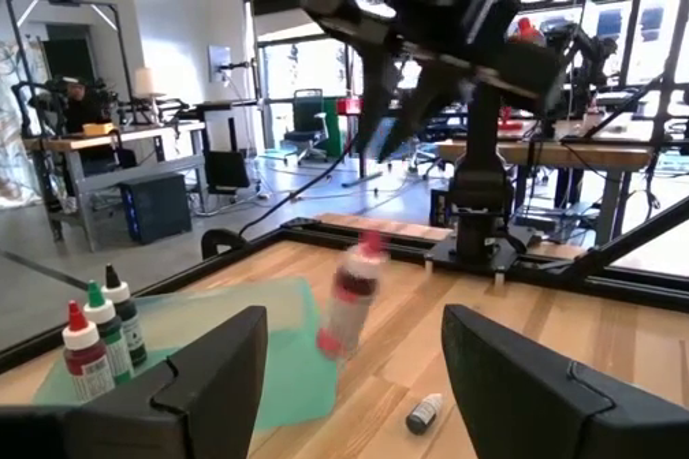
**Question:** How far are the gripper fingertips from the red cap near [78, 323]?
[1] 13.9 inches
[2] 20.6 inches
**Answer:** 1

**Question:** How far are the gripper fingertips from the red-capped food coloring bottle near [85, 354]?
[1] 14.0 inches
[2] 6.6 inches
**Answer:** 1

